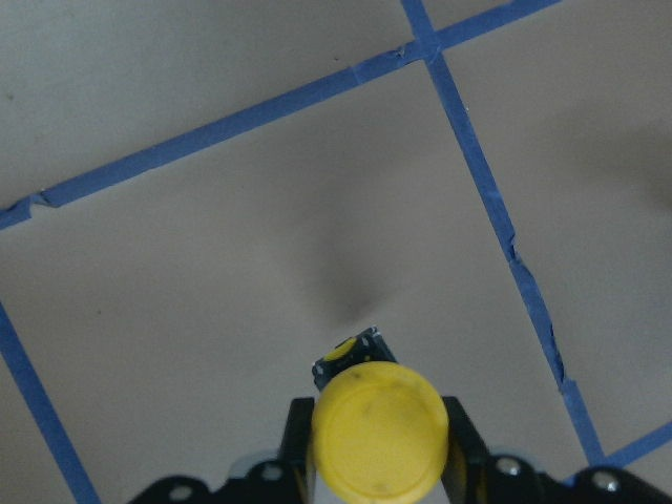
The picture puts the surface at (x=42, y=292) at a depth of 226mm.
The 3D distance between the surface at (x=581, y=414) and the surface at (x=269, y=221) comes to 191mm.
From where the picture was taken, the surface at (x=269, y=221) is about 236mm away.
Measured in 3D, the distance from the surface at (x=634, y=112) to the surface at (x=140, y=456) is 302mm.
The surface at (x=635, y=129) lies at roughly 252mm from the camera.
